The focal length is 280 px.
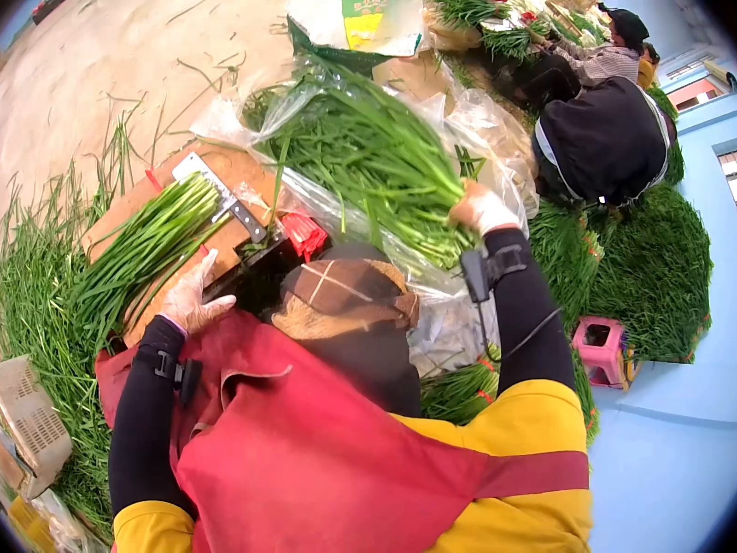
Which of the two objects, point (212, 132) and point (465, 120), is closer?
point (212, 132)

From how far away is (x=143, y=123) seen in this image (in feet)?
2.296

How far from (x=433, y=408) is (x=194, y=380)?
2.484 ft

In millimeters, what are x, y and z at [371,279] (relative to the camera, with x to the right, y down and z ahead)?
(5, 4, 410)

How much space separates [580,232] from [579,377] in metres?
0.678

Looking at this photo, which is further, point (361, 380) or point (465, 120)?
point (465, 120)

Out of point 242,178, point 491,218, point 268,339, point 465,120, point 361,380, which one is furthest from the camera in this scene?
point 465,120

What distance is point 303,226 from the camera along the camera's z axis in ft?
1.805

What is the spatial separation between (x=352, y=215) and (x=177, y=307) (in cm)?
33.4

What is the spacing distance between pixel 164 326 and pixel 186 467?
20.1 cm

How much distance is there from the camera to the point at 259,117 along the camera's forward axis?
20.48 inches

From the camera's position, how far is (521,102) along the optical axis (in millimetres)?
1169

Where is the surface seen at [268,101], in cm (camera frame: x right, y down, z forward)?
(-21.9, -38.8, 51.0)

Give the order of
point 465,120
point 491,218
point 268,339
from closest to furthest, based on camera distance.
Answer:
point 491,218 < point 268,339 < point 465,120

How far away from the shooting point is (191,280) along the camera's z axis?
38.3 cm

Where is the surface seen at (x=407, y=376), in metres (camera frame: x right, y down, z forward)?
(0.063, 0.161, 0.433)

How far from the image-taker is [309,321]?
41.4 cm

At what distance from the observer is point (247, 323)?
576mm

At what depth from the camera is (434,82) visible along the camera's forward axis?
3.393 feet

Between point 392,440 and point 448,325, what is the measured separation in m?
0.751

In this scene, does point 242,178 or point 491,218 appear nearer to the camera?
point 491,218

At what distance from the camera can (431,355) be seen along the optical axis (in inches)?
36.51

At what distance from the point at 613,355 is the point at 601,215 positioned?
767 millimetres
